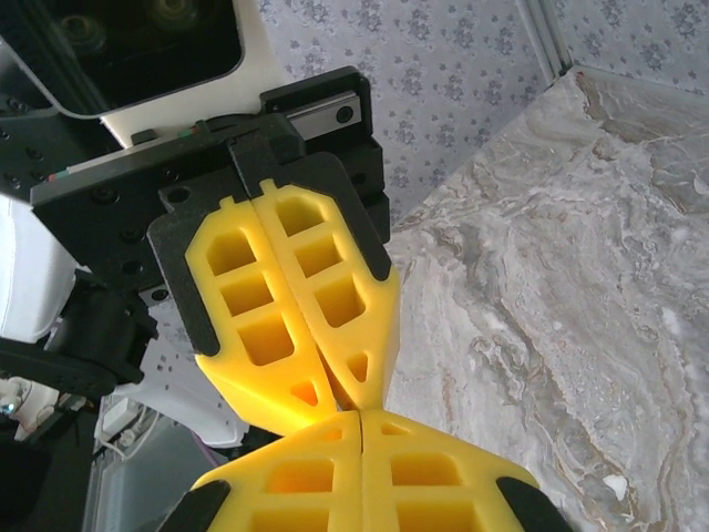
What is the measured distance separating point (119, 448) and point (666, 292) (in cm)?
105.8

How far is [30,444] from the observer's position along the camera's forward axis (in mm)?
1236

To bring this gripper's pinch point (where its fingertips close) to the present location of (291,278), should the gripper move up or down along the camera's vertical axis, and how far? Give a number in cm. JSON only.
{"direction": "up", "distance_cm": 3.3}

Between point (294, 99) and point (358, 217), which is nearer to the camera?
point (358, 217)

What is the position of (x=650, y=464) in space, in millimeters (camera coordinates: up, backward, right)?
(-186, -401, 276)

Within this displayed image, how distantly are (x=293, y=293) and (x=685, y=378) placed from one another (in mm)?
477

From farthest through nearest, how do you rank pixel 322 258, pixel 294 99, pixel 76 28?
pixel 294 99 → pixel 322 258 → pixel 76 28

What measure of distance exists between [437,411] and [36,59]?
55.6 centimetres

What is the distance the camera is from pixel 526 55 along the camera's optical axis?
30.99 inches

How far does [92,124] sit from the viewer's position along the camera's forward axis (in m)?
0.188

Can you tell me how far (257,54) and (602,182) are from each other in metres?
0.609

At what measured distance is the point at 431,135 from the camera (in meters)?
0.810

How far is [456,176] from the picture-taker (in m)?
0.784

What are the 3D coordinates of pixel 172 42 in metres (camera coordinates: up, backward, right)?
(0.047, -0.089, -0.038)

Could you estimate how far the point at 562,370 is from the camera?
49.5 cm

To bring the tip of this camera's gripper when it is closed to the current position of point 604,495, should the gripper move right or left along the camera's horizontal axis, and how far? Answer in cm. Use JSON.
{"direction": "right", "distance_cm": 23.7}

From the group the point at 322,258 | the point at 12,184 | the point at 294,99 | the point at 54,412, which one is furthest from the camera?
the point at 54,412

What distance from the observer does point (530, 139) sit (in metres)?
0.726

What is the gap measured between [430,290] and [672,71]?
46.4 centimetres

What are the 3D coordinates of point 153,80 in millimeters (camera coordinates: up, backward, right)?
(41, -94, -44)

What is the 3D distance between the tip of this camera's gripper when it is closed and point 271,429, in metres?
0.025

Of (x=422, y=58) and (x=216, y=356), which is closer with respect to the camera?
(x=216, y=356)

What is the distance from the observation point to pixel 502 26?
74.0 cm

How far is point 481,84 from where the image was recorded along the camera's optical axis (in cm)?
78.9

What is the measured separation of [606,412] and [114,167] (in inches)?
19.55

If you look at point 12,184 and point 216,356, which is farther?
point 12,184

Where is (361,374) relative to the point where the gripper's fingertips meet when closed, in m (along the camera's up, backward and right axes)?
(0.011, -0.005, 0.000)
